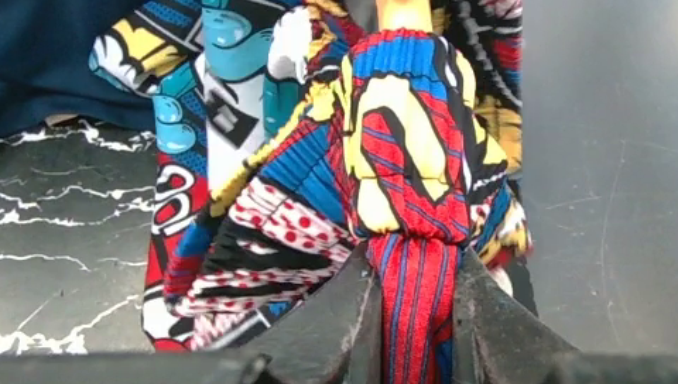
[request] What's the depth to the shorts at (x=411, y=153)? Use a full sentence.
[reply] The distance from the camera to the shorts at (x=411, y=153) is 0.112 m.
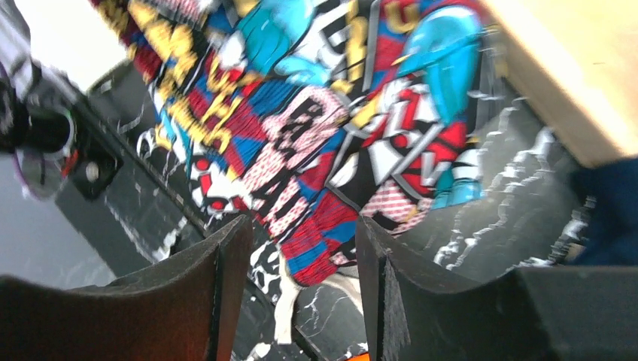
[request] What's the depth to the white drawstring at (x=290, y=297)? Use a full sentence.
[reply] The distance from the camera to the white drawstring at (x=290, y=297) is 0.329 m.
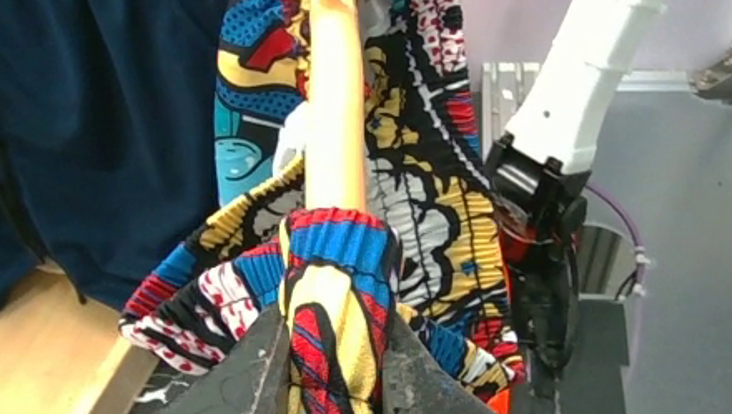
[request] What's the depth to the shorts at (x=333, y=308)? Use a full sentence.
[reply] The distance from the camera to the shorts at (x=333, y=308) is 0.114 m.
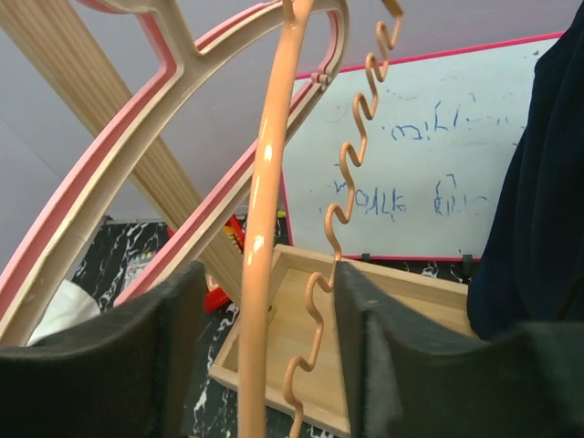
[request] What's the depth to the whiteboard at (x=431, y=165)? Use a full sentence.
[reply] The distance from the camera to the whiteboard at (x=431, y=165) is 0.572 m.
